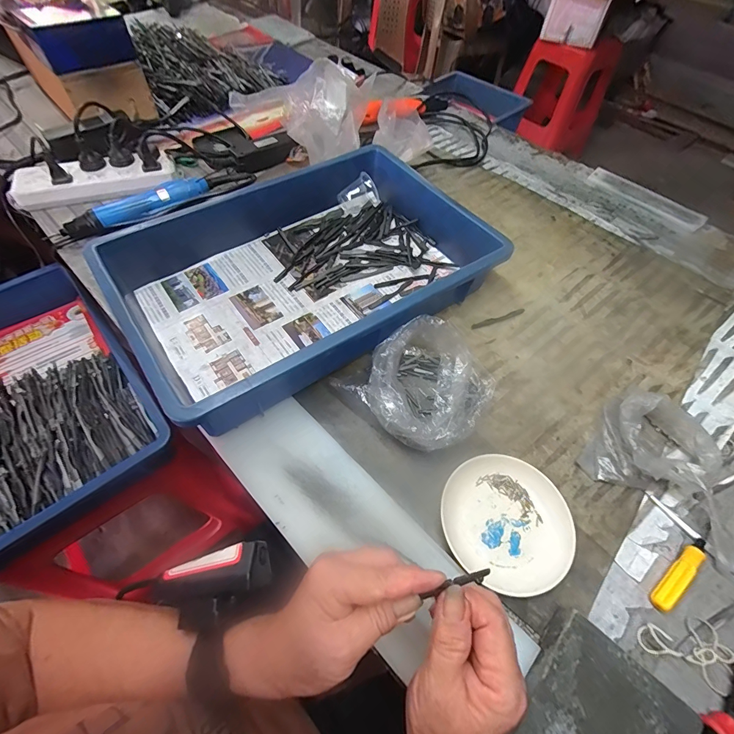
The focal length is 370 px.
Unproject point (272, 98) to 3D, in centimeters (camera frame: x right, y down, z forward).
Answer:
(-15.9, -45.1, 61.3)

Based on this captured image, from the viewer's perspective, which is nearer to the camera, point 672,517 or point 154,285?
point 672,517

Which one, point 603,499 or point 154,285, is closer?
point 603,499

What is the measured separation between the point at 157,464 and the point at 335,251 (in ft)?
1.26

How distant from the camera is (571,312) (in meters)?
0.50

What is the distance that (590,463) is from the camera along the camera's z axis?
15.22 inches

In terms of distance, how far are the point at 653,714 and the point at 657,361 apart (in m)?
0.36

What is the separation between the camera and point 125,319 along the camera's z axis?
0.36 meters

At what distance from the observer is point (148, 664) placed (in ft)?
0.76

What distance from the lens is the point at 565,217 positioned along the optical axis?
609 mm

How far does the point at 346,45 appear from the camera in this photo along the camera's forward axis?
4.657ft

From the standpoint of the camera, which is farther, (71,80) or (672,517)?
(71,80)

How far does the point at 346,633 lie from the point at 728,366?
55.7 cm

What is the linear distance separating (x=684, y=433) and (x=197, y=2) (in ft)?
4.95

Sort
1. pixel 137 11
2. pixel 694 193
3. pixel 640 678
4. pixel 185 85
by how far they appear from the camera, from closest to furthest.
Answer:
pixel 640 678 → pixel 185 85 → pixel 137 11 → pixel 694 193

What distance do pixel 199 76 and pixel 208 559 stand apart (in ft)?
2.93

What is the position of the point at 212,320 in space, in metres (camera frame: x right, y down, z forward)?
(-0.190, -0.057, 0.449)

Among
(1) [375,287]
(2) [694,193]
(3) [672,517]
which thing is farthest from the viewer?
(2) [694,193]

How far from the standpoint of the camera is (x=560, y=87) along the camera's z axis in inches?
63.06

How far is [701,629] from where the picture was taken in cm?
31.4

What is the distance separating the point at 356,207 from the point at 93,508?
56.7 centimetres

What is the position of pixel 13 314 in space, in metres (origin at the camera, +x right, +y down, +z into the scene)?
(-0.611, -0.091, 0.630)

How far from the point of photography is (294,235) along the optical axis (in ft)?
1.79
